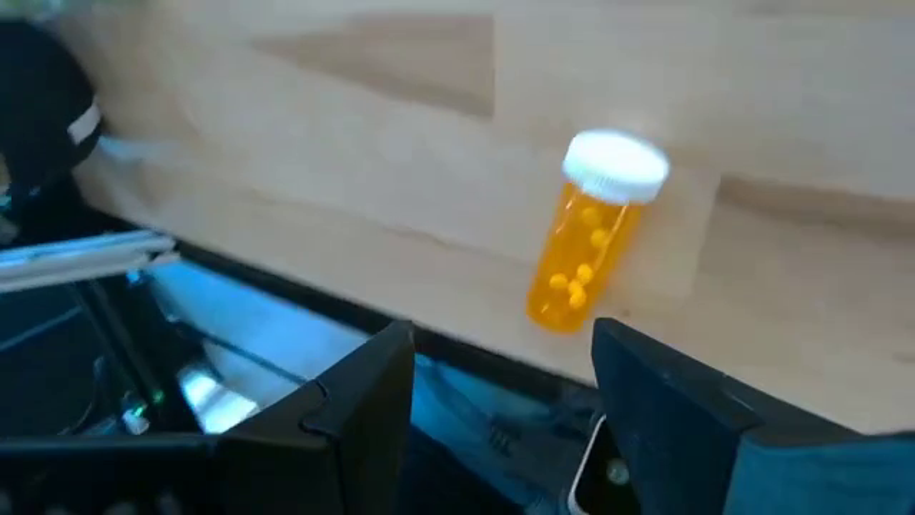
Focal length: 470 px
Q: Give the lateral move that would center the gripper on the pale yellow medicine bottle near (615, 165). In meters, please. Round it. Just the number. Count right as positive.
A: 0.03
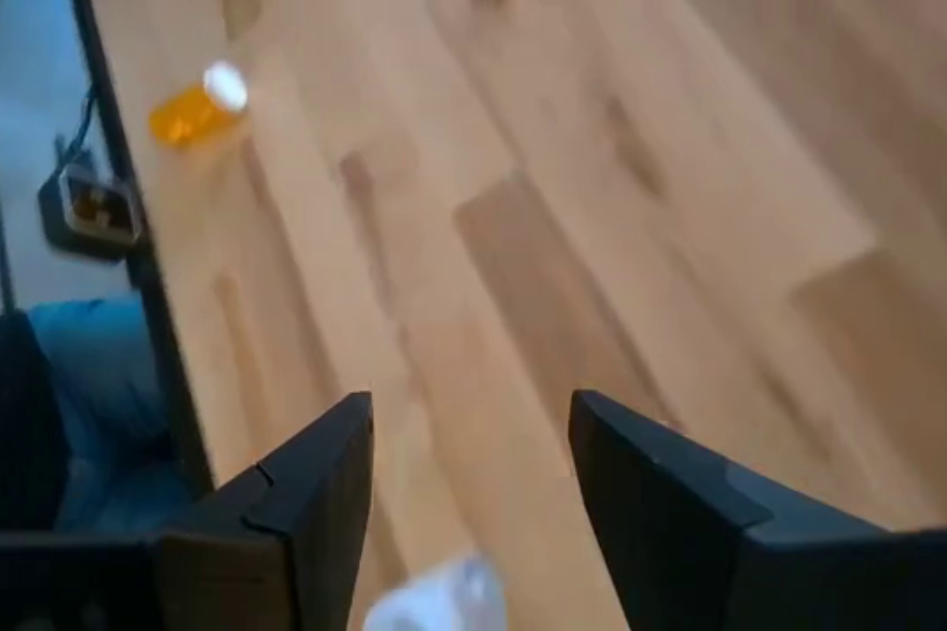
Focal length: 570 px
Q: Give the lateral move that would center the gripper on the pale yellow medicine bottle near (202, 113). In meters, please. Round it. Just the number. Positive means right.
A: -0.15
